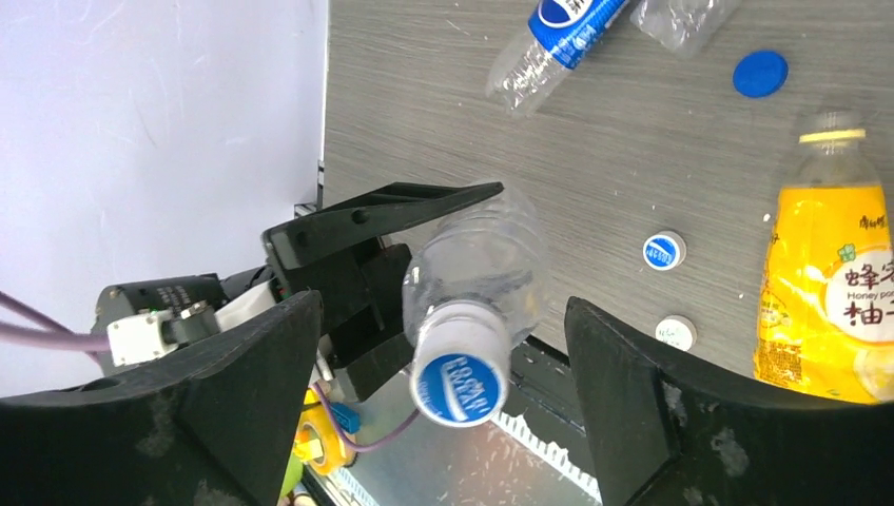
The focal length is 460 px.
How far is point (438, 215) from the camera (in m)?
0.246
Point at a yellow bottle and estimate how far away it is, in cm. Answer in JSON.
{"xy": [823, 353], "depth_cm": 27.3}
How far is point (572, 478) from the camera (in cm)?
49.2
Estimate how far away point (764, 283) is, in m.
0.294
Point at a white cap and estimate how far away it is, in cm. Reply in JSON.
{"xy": [464, 348], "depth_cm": 13.0}
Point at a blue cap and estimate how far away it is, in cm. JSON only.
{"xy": [761, 69], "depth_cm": 30.2}
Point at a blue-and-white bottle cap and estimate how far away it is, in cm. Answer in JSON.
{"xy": [665, 247], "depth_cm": 36.5}
